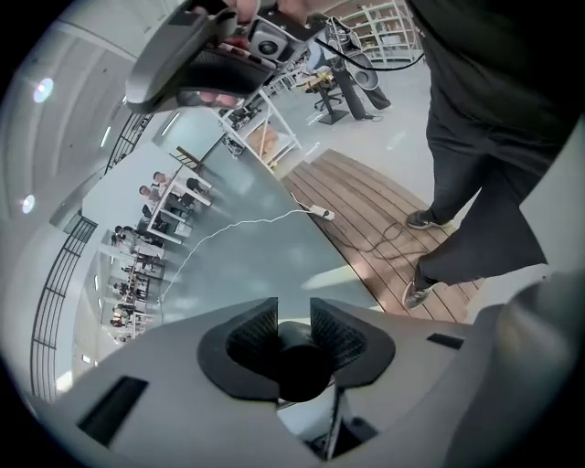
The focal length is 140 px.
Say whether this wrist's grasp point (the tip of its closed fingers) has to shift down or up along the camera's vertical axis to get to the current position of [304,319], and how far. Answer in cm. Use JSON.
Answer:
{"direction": "down", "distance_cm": 43.5}

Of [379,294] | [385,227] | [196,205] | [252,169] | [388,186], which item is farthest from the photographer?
[196,205]

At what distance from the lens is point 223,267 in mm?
1266

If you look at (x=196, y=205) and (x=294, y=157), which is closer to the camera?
(x=294, y=157)

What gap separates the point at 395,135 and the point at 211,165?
14.842 feet

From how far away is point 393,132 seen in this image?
124.1 centimetres

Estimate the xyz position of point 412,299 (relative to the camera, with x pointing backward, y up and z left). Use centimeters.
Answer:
(-50.8, -33.0, -58.1)

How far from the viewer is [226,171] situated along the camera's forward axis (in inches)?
98.19

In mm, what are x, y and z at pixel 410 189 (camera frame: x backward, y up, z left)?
(-954, 362, -1015)

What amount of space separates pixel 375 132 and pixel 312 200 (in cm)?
135.5

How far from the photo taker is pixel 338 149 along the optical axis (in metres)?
1.562

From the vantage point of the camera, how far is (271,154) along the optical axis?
193.7 centimetres

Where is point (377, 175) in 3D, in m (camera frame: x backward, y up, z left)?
(-1.028, 0.485, -0.726)

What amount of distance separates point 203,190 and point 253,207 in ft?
7.224

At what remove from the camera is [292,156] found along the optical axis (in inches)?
77.69

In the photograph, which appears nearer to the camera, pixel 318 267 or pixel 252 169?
pixel 318 267

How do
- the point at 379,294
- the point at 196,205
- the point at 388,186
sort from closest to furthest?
the point at 379,294 → the point at 388,186 → the point at 196,205

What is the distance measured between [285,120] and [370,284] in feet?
12.440

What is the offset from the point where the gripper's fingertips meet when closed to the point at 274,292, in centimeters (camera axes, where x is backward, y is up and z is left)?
(-75.0, -35.0, 12.8)

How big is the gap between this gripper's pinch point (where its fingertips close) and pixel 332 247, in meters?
0.722

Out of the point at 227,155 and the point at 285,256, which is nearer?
the point at 285,256

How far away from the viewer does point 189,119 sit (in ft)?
13.406

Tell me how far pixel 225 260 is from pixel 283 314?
839mm

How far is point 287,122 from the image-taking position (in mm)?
2728

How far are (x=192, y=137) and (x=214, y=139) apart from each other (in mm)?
1001

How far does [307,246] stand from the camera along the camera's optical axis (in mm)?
878

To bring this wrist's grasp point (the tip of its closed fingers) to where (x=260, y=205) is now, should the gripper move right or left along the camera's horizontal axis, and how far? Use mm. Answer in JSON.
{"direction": "left", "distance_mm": 334}
